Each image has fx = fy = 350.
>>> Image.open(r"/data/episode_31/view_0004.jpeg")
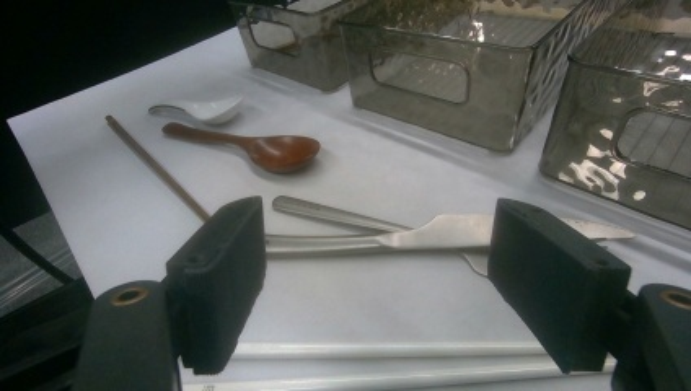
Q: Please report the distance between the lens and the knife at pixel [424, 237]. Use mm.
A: Estimated at 200 mm.
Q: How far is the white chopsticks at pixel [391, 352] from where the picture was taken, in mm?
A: About 166 mm.
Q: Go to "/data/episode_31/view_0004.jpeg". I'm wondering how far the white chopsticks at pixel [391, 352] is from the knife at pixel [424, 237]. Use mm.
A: I get 65 mm.
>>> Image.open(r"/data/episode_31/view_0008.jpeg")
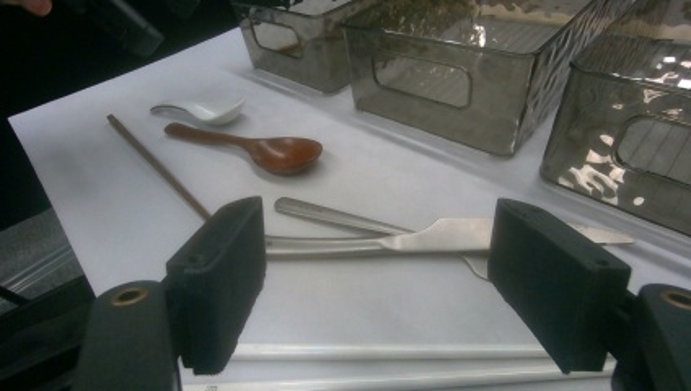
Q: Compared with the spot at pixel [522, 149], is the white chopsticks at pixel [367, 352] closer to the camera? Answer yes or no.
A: yes
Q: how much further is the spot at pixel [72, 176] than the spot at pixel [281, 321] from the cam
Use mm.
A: Looks like 129 mm.
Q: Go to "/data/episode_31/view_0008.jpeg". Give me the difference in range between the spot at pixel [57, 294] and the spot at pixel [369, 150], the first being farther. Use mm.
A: 74 mm.
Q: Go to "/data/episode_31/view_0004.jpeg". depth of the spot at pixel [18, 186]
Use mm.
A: Roughly 1139 mm from the viewpoint.
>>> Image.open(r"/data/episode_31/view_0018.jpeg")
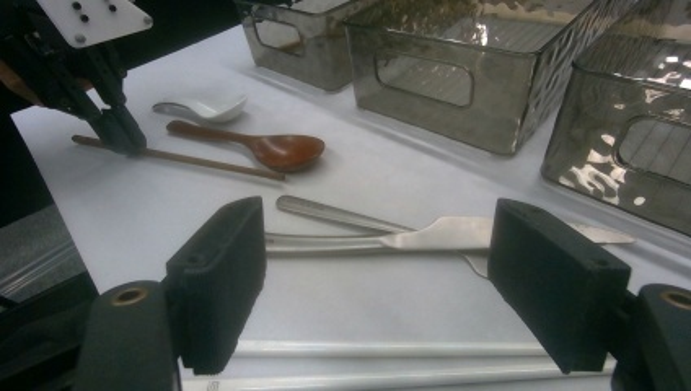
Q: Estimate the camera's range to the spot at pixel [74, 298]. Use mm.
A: Around 349 mm.
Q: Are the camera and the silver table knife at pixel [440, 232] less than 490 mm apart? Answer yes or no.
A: yes
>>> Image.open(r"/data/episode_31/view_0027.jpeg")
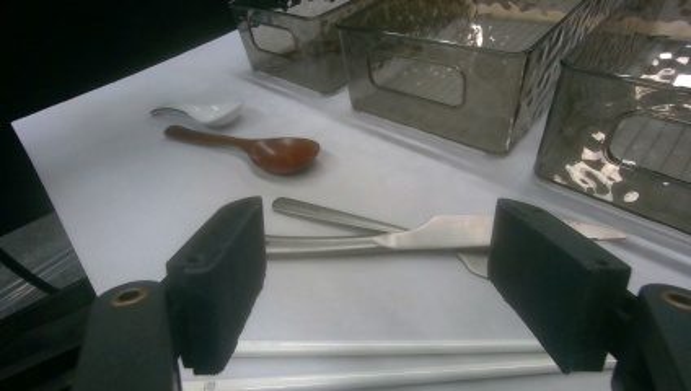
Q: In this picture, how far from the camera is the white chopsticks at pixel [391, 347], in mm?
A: Somewhere near 170 mm.
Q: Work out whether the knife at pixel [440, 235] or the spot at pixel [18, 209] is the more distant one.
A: It's the spot at pixel [18, 209].
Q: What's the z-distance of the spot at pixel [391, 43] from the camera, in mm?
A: 255 mm from the camera.
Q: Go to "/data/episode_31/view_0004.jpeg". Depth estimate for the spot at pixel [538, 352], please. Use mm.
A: About 156 mm.
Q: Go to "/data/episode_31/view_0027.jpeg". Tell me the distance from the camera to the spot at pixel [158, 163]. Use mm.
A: About 320 mm.
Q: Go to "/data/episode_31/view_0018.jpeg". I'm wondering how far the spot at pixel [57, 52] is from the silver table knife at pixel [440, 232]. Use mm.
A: Estimated: 289 mm.
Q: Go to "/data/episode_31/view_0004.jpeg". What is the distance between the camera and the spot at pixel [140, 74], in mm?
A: About 471 mm.
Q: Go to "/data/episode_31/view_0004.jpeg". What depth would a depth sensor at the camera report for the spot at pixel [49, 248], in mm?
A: Looks like 1152 mm.
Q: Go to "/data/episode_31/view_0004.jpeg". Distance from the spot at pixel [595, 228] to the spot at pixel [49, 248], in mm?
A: approx 1471 mm
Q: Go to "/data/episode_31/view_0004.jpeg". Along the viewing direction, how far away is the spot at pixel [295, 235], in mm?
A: Close to 228 mm.
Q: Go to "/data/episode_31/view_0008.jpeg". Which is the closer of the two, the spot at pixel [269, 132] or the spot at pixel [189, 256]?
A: Going with the spot at pixel [189, 256].
